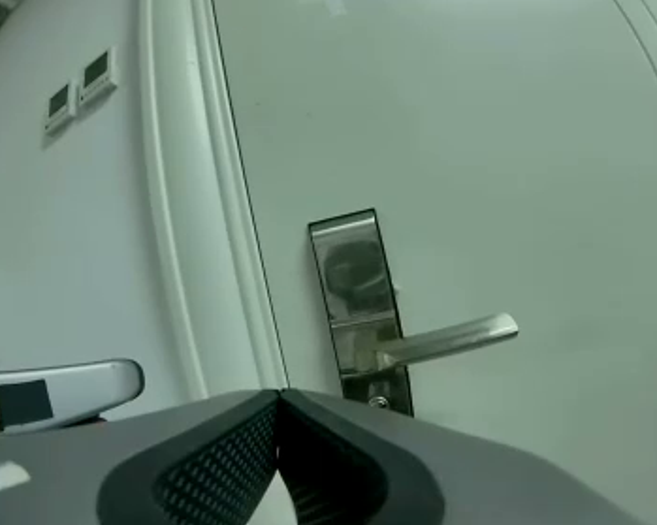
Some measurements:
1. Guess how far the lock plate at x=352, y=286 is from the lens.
~27.9 cm
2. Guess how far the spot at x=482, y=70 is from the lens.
~25.4 cm
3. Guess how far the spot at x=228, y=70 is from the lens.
~29.6 cm
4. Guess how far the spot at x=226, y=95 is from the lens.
~29.8 cm
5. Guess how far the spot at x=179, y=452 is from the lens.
~5.7 cm
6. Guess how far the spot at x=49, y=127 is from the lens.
~33.8 cm
